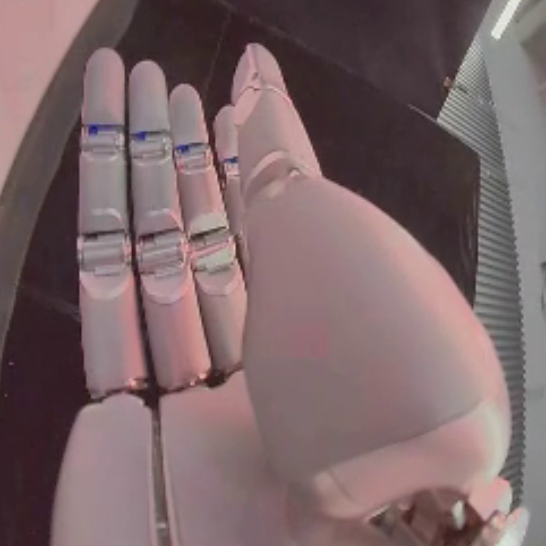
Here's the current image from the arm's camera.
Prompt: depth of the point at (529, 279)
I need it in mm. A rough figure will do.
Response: 1246

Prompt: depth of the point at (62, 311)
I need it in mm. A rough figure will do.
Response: 655

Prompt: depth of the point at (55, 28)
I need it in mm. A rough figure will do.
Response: 186

